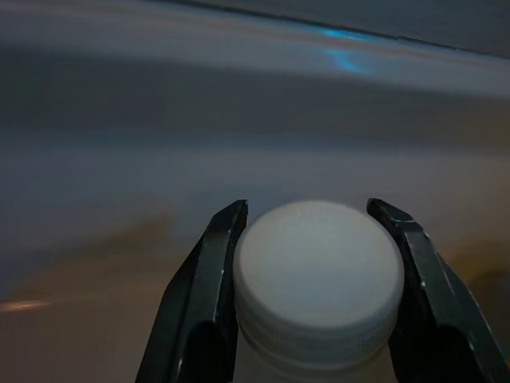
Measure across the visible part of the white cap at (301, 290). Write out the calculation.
Actual size ≈ 3.2 cm
Opposite edges: (236, 290), (401, 290)
Size in the image = 401 - 236 = 165 px
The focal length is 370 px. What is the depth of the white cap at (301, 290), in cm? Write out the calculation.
Depth = focal length × actual size / size in the image = 370 × 3.2 / 165 = 7.2 cm
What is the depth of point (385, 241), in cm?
8.0
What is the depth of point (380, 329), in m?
0.067
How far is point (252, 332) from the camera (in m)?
0.070
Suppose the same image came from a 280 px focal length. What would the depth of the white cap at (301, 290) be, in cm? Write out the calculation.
Depth = focal length × actual size / size in the image = 280 × 3.2 / 165 = 5.4 cm
